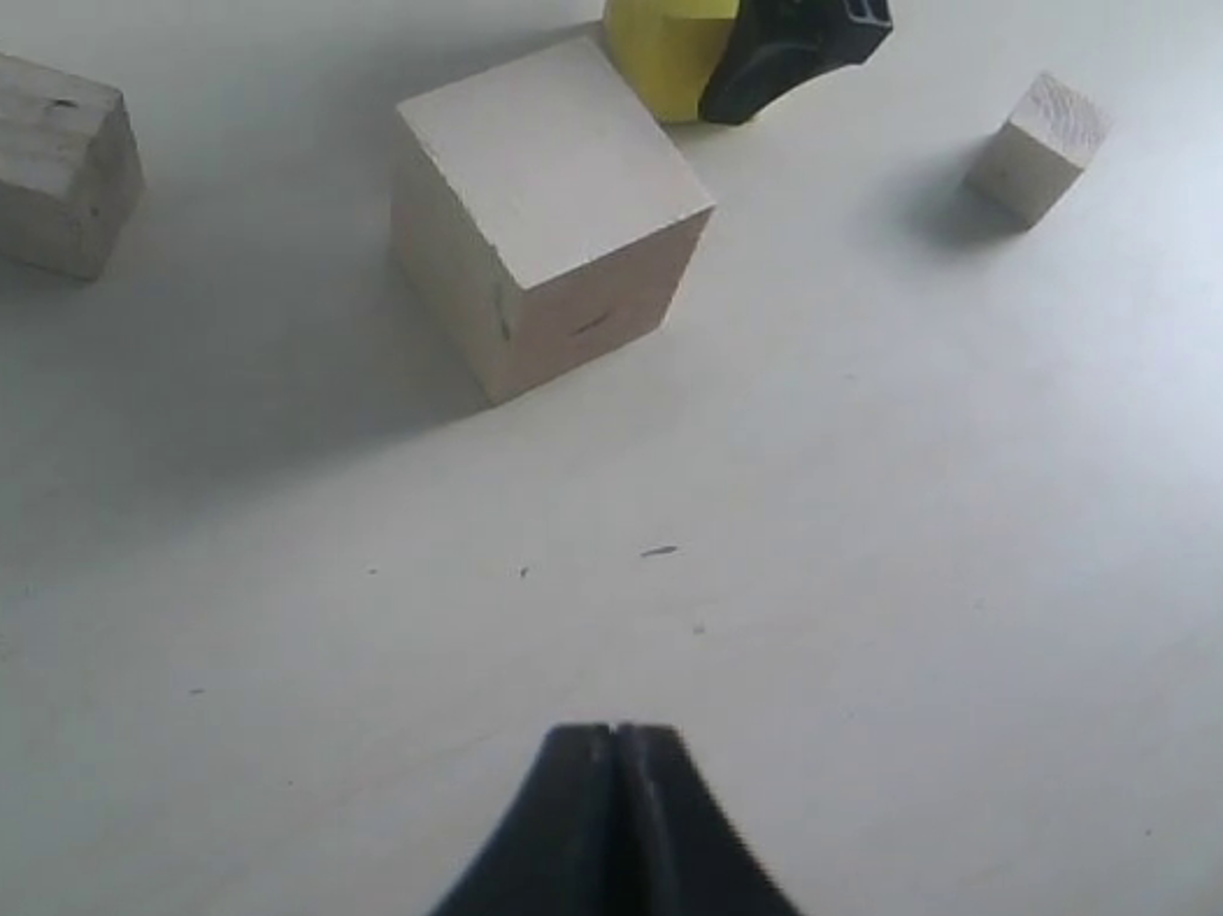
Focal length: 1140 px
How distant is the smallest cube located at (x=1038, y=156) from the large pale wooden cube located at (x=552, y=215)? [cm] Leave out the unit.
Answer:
23.8
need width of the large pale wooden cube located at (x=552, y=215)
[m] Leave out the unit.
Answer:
0.110
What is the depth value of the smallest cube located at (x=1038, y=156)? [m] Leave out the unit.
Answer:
0.488
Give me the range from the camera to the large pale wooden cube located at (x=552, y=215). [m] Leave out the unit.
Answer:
0.371
